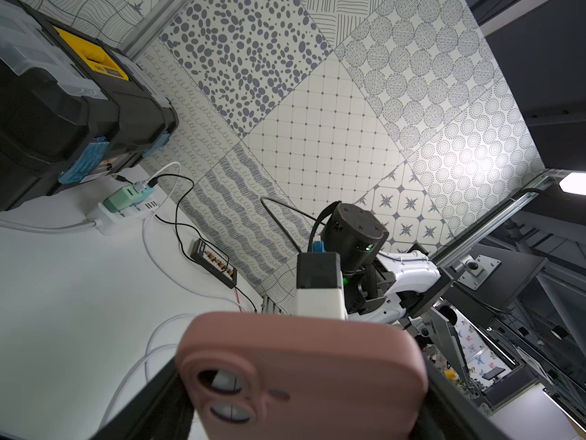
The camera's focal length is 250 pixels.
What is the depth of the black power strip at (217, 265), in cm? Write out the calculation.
Real span ~ 14.1 cm
Edge pixels: (193, 246), (236, 280)
Span in the image = sqrt((236 - 193)**2 + (280 - 246)**2) = 55 px
Depth = focal length * real span / span in the image = 250 * 14.1 / 55 = 64.1 cm
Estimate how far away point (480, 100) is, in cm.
69.3
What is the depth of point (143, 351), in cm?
34.9
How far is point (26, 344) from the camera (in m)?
0.252
